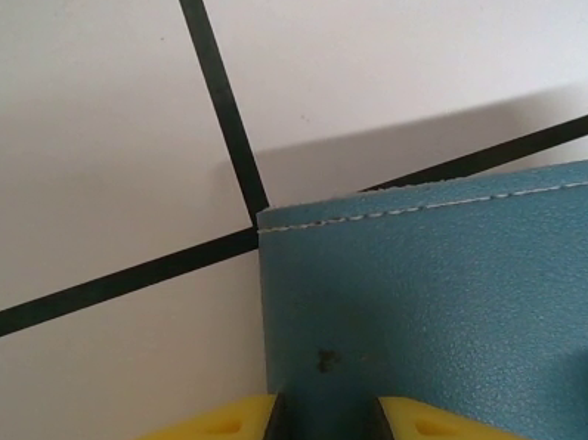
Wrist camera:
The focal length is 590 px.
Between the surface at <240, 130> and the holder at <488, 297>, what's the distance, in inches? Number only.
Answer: 2.0
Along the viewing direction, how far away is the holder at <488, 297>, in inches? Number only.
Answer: 3.6
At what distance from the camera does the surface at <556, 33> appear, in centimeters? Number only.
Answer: 11.6
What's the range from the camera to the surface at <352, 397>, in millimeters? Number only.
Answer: 92
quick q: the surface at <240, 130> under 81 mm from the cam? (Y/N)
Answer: N
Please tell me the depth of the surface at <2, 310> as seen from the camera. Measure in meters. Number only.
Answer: 0.096
